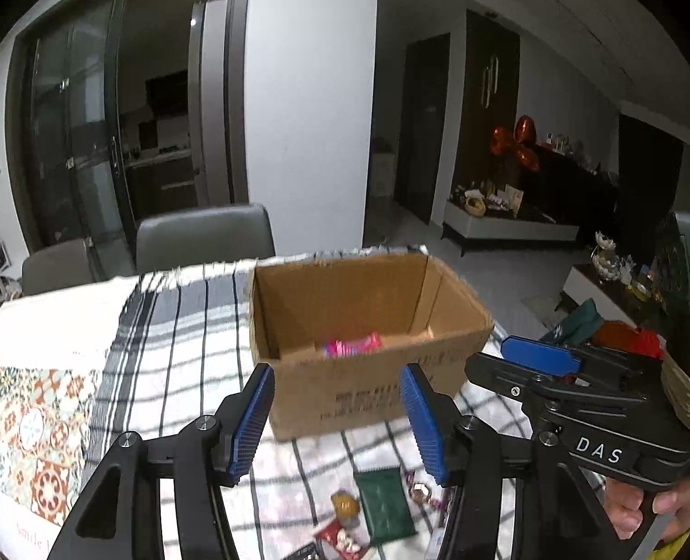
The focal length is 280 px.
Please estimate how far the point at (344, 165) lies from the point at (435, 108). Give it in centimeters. Roughly 181.3cm
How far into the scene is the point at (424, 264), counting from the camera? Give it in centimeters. Roughly 36.9cm
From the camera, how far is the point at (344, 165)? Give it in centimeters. Roughly 130.7cm
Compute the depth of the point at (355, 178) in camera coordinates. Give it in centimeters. Roughly 136.3cm
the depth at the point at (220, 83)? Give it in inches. Roughly 39.1in
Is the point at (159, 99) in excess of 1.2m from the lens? Yes
